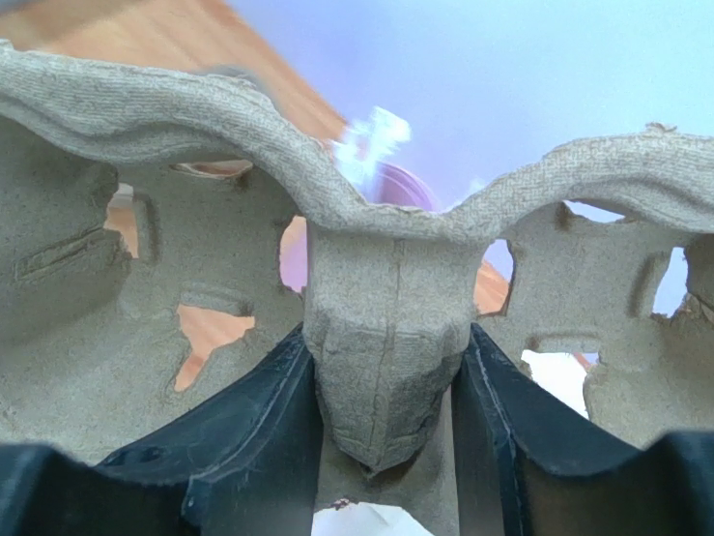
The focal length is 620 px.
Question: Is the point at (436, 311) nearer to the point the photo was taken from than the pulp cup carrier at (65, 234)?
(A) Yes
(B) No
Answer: (A) Yes

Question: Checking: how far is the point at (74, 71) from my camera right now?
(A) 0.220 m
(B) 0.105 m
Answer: (B) 0.105 m

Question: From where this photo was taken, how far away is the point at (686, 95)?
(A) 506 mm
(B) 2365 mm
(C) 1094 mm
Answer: (A) 506 mm

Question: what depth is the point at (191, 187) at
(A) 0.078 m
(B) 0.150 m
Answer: (B) 0.150 m

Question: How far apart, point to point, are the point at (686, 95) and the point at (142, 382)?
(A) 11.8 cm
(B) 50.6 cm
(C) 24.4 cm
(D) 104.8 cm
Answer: (B) 50.6 cm

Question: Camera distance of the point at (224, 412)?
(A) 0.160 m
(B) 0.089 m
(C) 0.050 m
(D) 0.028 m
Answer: (B) 0.089 m

